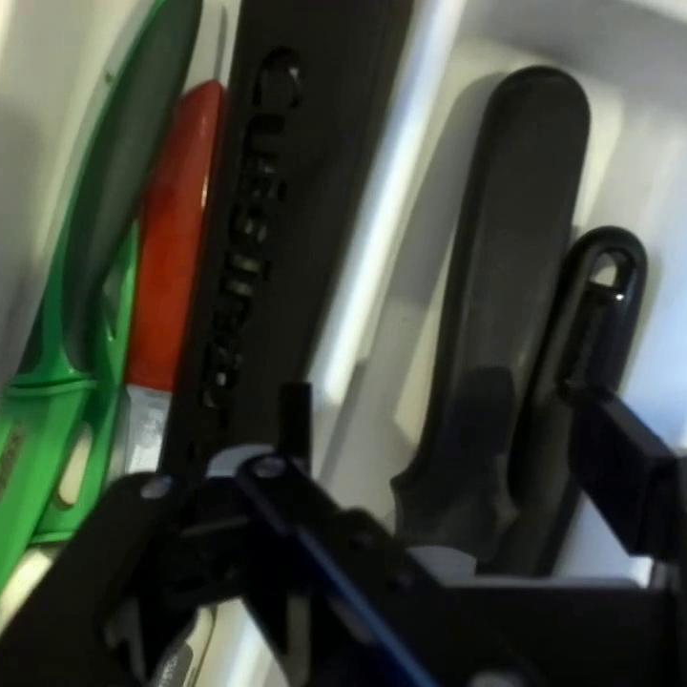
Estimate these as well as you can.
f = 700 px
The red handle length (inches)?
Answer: 3.3 in
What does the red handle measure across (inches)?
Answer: 0.7 in
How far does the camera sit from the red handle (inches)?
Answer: 7.7 in
